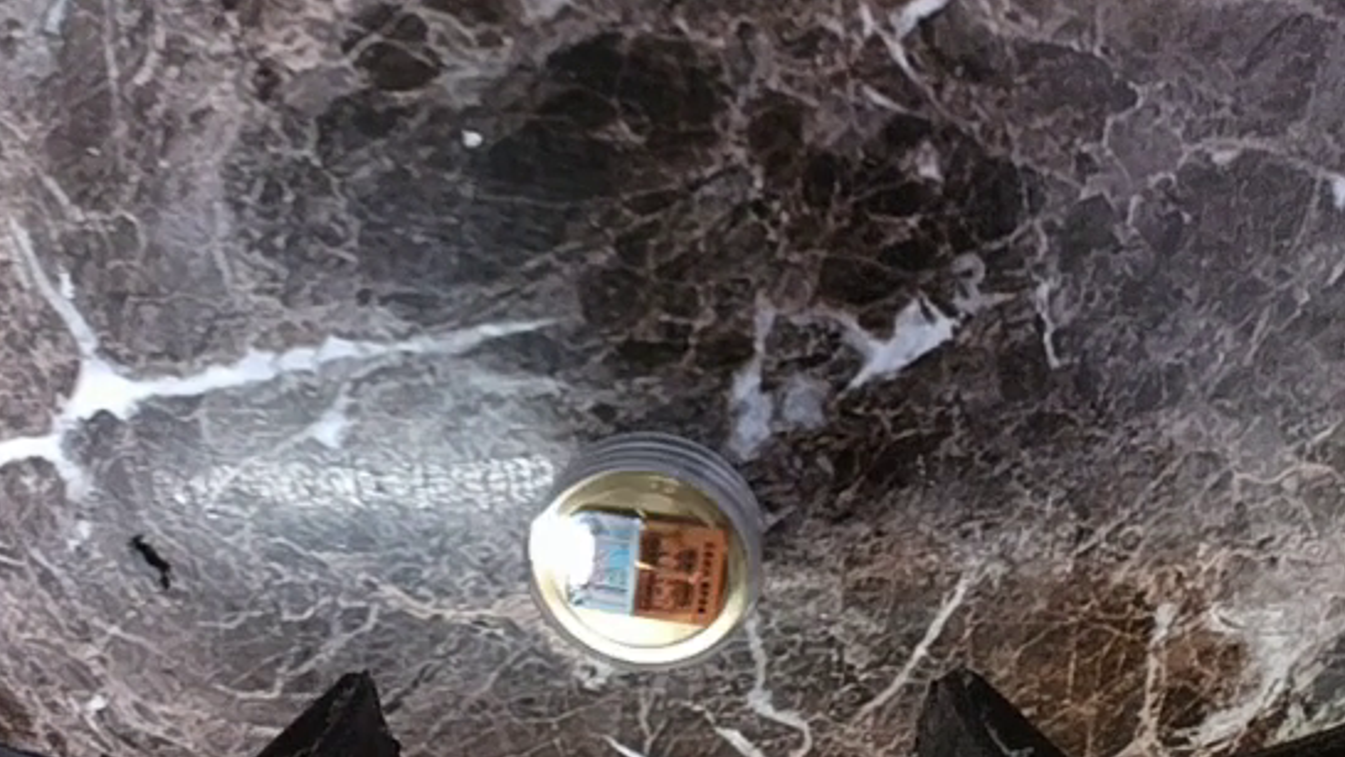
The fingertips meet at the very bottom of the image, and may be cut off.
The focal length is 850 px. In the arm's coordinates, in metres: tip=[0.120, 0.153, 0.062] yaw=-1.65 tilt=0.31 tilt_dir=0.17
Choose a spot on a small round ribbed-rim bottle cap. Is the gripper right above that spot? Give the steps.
Small round ribbed-rim bottle cap: at (647, 580)
Going straight down, the gripper lands at: (677, 583)
Offset right in the image ≈ -0.004 m
Offset up in the image ≈ 0.001 m
Image right, in the arm's axes = (cos(yaw), sin(yaw)) = (cos(-1.65), sin(-1.65)) = (-0.079, -0.997)
Image up, in the arm's axes = (-sin(yaw), cos(yaw)) = (0.997, -0.079)
Move = offset right × image right + offset up × image up = -0.004 × (-0.079, -0.997) + 0.001 × (0.997, -0.079) = (0.001, 0.004) m
Target = tip + move = (0.120, 0.153) + (0.001, 0.004) = (0.121, 0.157) m
Length of the move = √(0.001² + 0.004²) = 0.004 m
Lined up (within 0.02 m)? 0.004 < 0.02, so yes
